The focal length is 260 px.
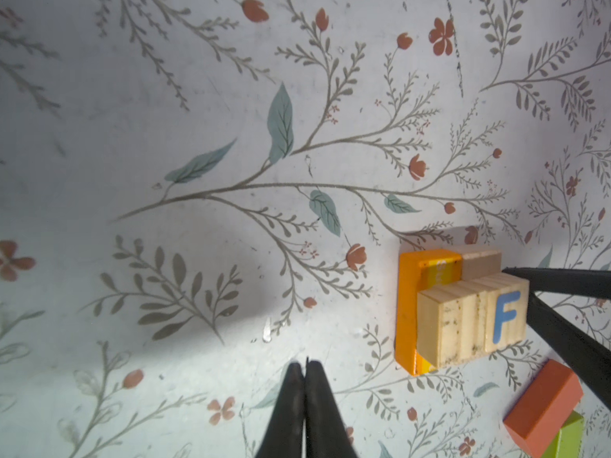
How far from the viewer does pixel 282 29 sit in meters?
0.104

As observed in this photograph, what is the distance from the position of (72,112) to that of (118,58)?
22 mm

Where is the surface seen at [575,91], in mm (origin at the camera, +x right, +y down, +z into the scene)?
(177, -84, 171)

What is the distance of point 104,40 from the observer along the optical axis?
0.284ft

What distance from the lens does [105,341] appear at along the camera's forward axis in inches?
3.89

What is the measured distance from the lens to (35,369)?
3.65 inches

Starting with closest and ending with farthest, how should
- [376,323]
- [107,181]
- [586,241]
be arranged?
[107,181] < [376,323] < [586,241]

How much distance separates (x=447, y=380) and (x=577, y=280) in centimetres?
8.8

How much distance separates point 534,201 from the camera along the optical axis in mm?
171

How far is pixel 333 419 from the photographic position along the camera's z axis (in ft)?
0.218

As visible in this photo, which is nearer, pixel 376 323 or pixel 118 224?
pixel 118 224

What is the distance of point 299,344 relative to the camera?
0.127 m

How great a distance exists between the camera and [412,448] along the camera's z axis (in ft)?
0.537

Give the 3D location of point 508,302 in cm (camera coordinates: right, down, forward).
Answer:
(10.0, 3.4, 12.9)

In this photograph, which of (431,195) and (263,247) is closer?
(263,247)

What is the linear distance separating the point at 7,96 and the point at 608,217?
0.351 metres

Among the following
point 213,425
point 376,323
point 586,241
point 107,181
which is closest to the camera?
point 107,181

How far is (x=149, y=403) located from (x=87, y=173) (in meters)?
0.085

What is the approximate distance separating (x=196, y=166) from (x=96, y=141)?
0.103 feet

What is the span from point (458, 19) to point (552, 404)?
241 mm

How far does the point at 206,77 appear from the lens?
3.85 inches

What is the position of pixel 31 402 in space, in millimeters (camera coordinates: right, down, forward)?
(-96, 57, 94)

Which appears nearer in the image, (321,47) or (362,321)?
(321,47)
